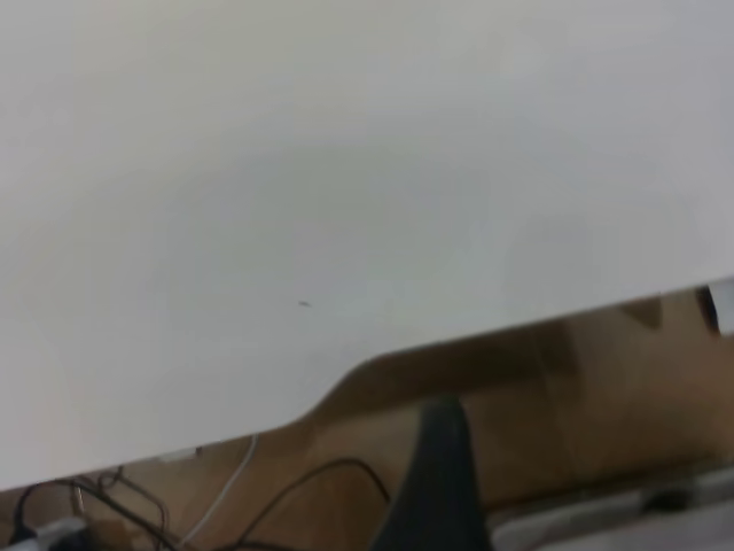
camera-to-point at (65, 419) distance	339 millimetres
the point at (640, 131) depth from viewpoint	398 millimetres
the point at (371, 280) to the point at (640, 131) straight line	176 millimetres
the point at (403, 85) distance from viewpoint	399 millimetres
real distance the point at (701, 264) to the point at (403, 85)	189 millimetres
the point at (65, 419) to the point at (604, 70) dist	344 millimetres
